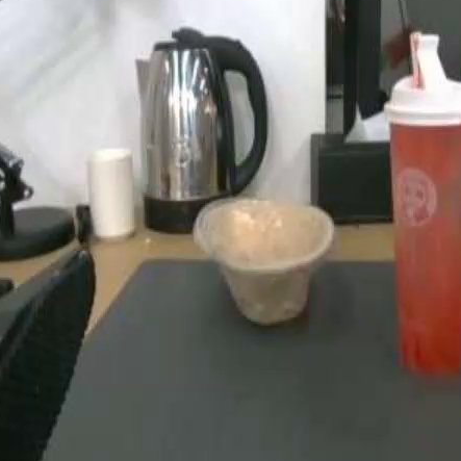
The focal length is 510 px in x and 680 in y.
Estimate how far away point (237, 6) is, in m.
0.89
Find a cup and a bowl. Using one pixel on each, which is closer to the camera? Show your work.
Cup: at (108, 168), depth ≈ 75.8 cm
Bowl: at (247, 232), depth ≈ 64.4 cm
Comparison: 64.4 < 75.8
Closer: bowl
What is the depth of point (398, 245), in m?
0.45
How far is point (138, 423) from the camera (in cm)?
40.4
